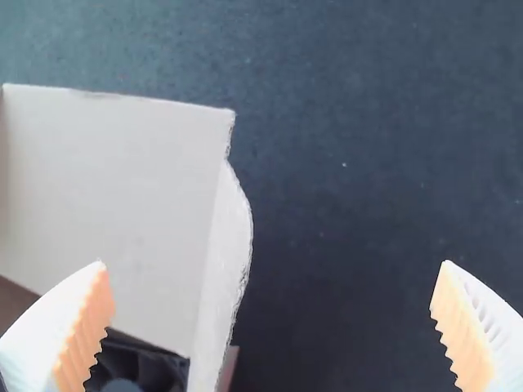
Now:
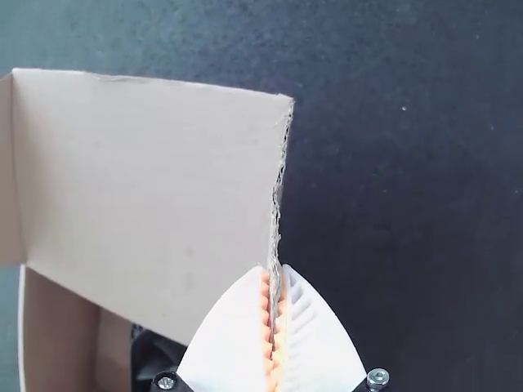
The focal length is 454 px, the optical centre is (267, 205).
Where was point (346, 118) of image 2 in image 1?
[295, 171]
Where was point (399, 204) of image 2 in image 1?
[337, 246]
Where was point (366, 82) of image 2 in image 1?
[314, 140]
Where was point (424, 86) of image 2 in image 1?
[365, 146]
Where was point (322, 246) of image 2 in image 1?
[266, 280]
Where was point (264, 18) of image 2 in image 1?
[230, 79]
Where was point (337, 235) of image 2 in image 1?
[281, 271]
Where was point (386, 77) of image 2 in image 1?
[332, 137]
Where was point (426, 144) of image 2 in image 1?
[364, 195]
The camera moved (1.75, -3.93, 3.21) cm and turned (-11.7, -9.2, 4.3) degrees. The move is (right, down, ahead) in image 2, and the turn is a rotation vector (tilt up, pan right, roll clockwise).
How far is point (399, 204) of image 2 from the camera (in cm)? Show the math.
Same point in image 1: (337, 246)
Lens distortion: small
With the camera's turn undone = (337, 246) rotated by (11.7, 9.2, -4.3) degrees = (414, 144)
Shift in y = 144 - 204 = -60 px
Pixels from centre = 144 - 205 = -61 px
Depth = (focal length × move down - pixels from centre × move ahead) / shift = (454 × (-3.93) - (-61) × 3.21) / (-60) = (-1784.22 - (-195.81)) / (-60) = -1588.41 / (-60) = 26.5 cm
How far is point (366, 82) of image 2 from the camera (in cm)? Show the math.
Same point in image 1: (314, 140)
Lens distortion: too large to triangulate
Depth ≈ 27.6 cm
